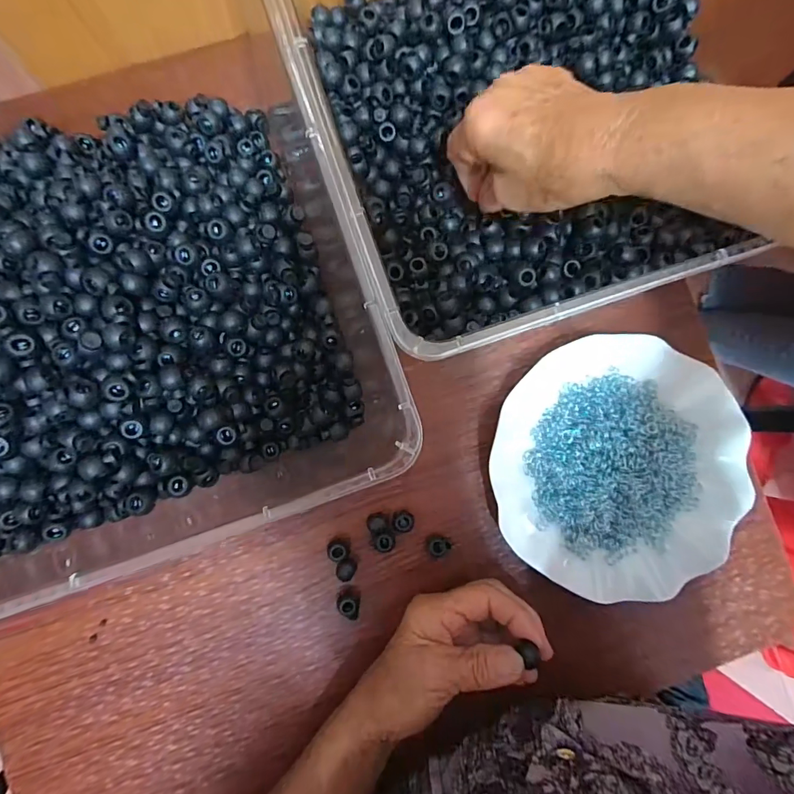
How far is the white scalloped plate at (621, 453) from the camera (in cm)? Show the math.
Endpoints: (621, 333), (621, 603)
Real size ≈ 19.7 cm
Apparent size = 603 - 333 = 270 px
Focal length ≈ 430 px
Distance = focal length · real size / apparent size = 430 · 19.7 / 270 = 31.4 cm
